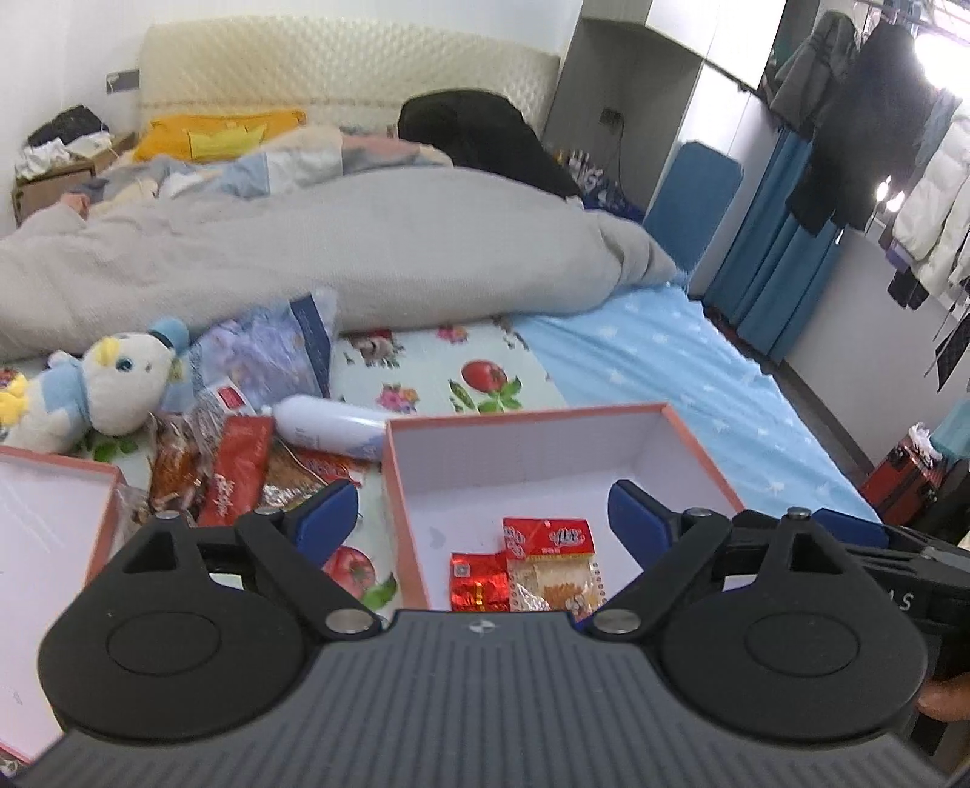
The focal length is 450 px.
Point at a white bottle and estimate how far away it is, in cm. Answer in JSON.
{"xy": [331, 428], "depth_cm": 47.2}
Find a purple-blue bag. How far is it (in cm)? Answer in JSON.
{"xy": [267, 352], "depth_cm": 49.2}
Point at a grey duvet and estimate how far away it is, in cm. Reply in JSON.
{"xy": [334, 243], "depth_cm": 70.3}
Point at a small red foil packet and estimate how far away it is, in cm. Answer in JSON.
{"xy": [479, 582], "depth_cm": 40.8}
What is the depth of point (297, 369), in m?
0.496
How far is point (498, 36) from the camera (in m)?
1.587
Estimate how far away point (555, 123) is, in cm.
190.1
